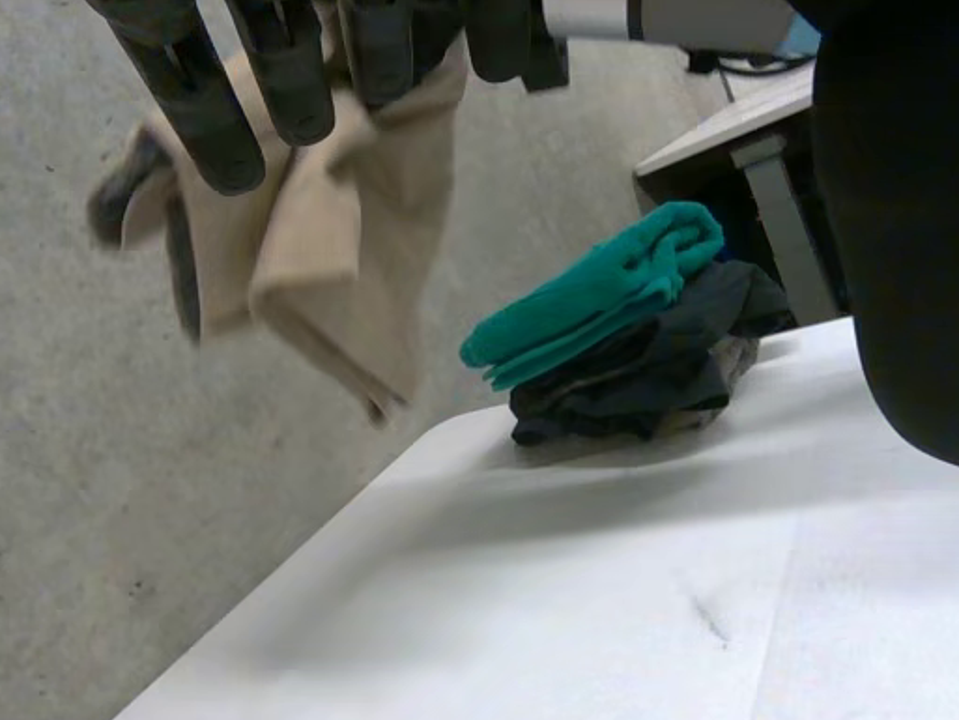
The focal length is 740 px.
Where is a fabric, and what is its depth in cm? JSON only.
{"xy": [677, 360], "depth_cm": 58.2}
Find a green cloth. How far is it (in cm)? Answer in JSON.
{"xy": [632, 275], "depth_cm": 57.5}
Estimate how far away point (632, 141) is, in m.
1.819
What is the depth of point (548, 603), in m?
0.479
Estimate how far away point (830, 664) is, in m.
0.334
